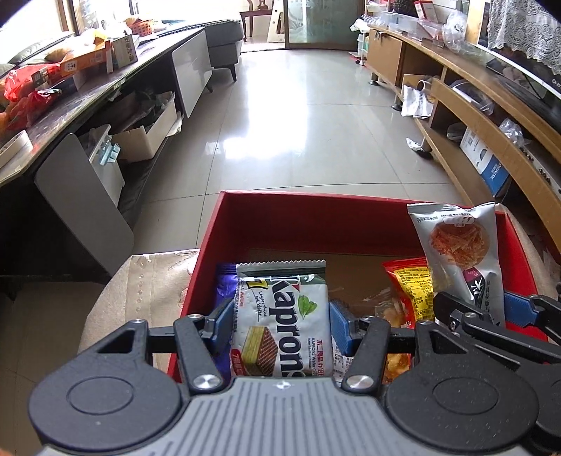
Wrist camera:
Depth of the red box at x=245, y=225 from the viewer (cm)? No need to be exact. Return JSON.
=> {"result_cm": 22}
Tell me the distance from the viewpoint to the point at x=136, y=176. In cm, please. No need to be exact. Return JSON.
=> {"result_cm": 56}
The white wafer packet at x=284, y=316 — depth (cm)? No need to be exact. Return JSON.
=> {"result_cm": 14}
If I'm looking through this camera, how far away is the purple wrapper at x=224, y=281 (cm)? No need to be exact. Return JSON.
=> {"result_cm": 18}
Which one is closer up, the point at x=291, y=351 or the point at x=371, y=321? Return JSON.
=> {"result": "point at x=371, y=321"}
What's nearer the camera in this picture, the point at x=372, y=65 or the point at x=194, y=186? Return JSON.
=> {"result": "point at x=194, y=186"}
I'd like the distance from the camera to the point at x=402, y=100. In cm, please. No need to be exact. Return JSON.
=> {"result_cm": 77}
